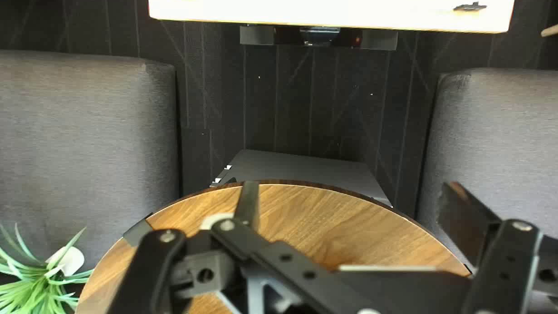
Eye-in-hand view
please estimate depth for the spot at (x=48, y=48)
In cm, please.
151.9
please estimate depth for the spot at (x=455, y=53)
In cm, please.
131.4
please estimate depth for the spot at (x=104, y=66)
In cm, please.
116.6
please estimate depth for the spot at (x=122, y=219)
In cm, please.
127.3
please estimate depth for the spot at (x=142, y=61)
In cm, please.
122.0
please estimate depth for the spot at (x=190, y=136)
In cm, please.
153.1
